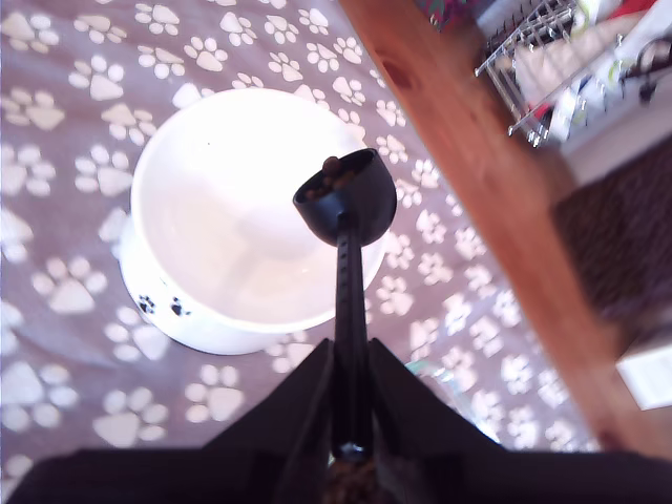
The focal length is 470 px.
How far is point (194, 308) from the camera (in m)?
0.217
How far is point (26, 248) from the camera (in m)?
0.238
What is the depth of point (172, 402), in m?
0.245
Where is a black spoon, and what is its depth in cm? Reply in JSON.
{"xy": [347, 194], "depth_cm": 19.4}
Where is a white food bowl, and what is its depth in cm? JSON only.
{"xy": [211, 209], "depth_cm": 26.2}
